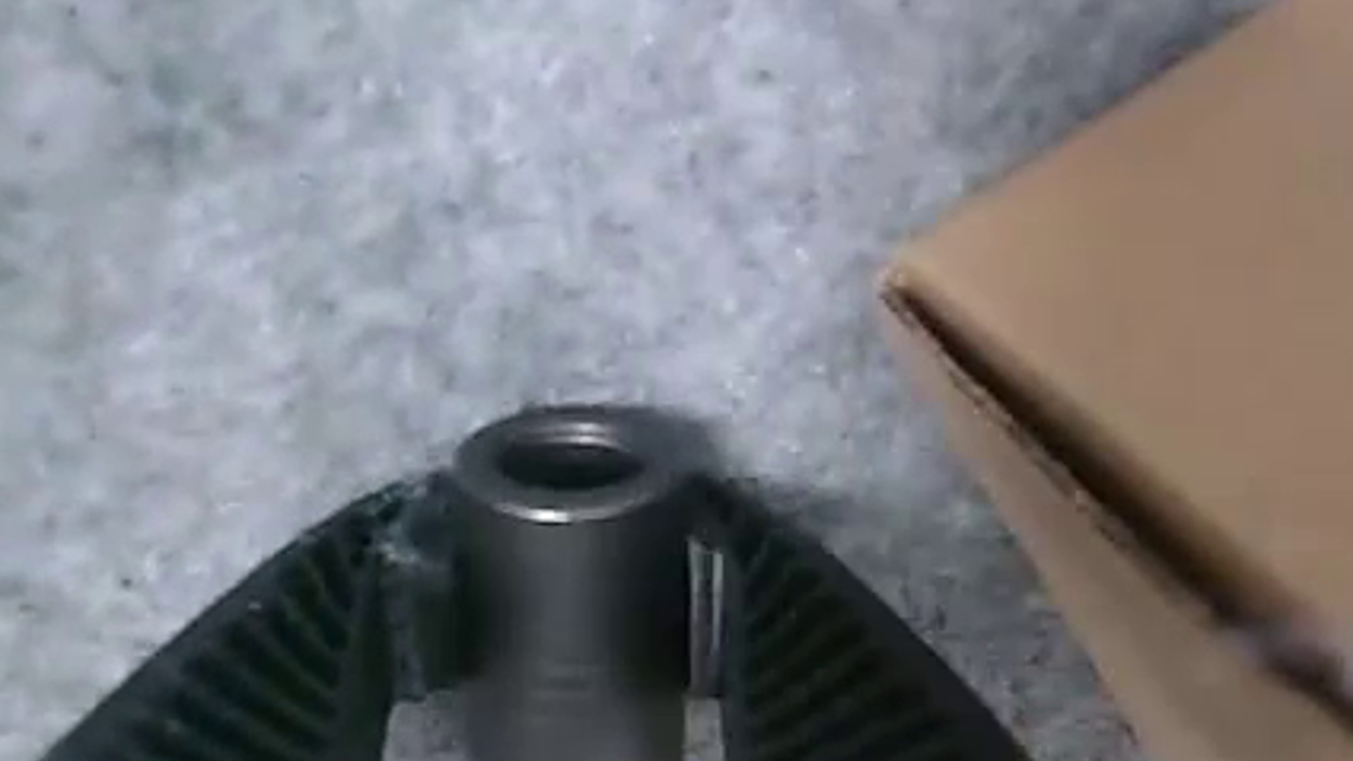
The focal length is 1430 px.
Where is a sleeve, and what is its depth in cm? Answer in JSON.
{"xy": [574, 711], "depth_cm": 10.8}
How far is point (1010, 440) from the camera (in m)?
0.097
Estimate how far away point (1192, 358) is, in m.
0.089
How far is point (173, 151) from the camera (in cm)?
10.7
